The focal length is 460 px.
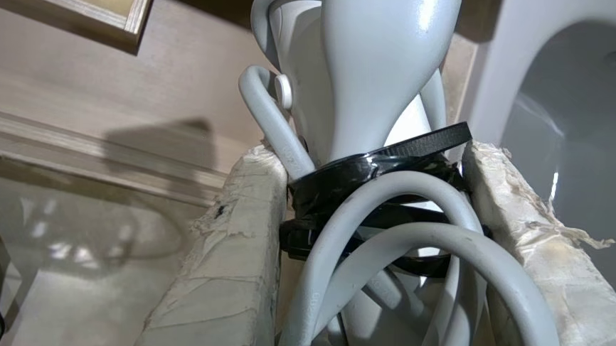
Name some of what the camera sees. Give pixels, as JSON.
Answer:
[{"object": "bundled white cord", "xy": [394, 238]}]

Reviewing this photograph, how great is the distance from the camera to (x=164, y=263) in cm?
105.6

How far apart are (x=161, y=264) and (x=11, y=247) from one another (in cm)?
29.0

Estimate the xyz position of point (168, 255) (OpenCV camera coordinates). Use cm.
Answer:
(-31.5, 18.8, 105.9)

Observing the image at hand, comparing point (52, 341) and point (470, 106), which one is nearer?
point (470, 106)

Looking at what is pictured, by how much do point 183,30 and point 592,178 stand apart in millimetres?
991

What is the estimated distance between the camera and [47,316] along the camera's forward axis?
99.3 cm

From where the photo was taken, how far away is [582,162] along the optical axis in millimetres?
1111

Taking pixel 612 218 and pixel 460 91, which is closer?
pixel 460 91

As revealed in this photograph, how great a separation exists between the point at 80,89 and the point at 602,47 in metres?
0.89

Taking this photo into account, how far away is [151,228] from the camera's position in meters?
1.04

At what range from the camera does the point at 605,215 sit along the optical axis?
3.388 ft

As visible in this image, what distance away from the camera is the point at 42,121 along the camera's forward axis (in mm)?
720

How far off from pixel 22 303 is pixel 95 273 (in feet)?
0.49

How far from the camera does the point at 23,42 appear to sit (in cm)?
70.2

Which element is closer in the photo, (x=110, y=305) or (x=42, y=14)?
(x=42, y=14)

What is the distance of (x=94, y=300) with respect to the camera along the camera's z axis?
102.1 centimetres

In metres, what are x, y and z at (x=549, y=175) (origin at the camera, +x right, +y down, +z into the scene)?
(0.633, 0.007, 1.150)
